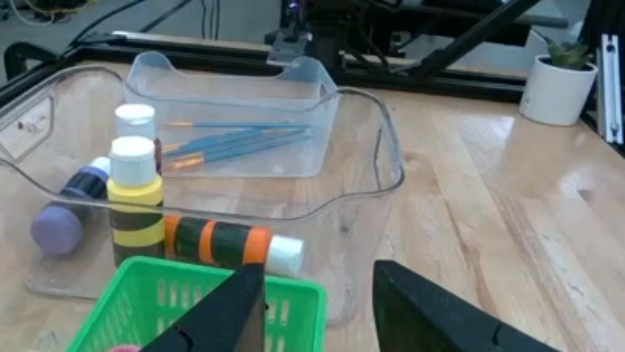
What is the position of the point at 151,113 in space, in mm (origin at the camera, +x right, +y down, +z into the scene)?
(-111, -43, 339)

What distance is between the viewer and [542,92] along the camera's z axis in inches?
26.89

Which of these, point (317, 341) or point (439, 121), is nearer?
point (317, 341)

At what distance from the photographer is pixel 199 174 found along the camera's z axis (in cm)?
47.5

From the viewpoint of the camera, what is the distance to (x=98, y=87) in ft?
1.429

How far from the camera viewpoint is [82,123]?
42.5 centimetres

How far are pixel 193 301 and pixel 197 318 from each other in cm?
20.9

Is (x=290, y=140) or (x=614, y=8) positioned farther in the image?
(x=614, y=8)

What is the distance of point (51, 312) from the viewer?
304 millimetres

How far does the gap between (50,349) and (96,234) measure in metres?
0.073

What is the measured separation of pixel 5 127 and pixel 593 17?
0.721 m

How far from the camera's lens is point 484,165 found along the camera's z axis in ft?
1.835

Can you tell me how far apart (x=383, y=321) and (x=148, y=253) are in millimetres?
248

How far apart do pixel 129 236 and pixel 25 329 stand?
0.277 ft

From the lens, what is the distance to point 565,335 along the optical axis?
0.342 meters

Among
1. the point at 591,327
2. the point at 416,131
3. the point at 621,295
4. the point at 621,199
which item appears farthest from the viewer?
the point at 416,131

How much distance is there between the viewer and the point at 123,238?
300 millimetres

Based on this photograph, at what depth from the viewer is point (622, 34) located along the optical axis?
0.725 metres

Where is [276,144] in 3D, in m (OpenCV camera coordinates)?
(-0.034, -0.029, 0.475)

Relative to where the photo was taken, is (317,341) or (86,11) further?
(86,11)

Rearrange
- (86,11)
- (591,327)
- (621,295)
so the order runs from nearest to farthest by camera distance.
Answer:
(591,327), (621,295), (86,11)

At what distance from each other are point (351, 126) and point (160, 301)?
0.980 ft

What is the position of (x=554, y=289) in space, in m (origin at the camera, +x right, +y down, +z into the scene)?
(0.178, 0.084, 0.384)
